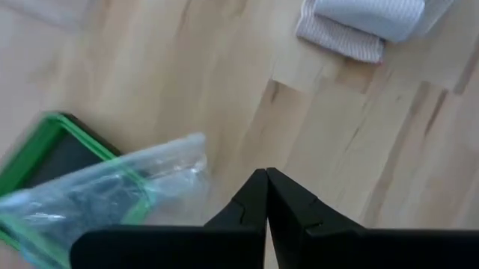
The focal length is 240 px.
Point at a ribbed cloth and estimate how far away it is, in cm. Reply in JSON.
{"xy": [346, 40], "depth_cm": 22.0}
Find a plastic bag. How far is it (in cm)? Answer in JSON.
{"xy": [145, 187], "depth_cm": 20.3}
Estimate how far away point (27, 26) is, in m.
0.20
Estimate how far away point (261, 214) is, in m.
0.06
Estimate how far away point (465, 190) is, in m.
0.24
